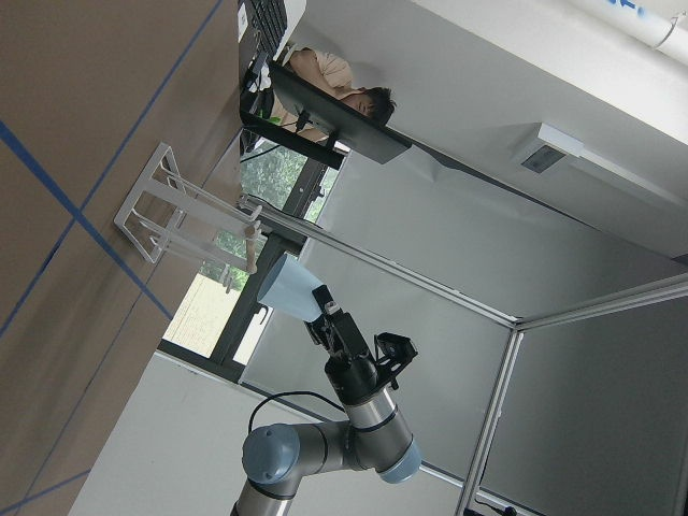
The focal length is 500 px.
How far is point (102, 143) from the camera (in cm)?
54.1
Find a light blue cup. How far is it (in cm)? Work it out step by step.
Position in the image: (287, 287)
Opposite edges: (285, 312), (304, 267)
Size in the image = sqrt((304 - 285)^2 + (312 - 267)^2) = 49 px
Physical size ≈ 7.1 cm
Depth = focal length * physical size / size in the image = 500 * 7.1 / 49 = 72.4 cm
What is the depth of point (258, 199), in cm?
142.5
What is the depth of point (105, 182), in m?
0.59
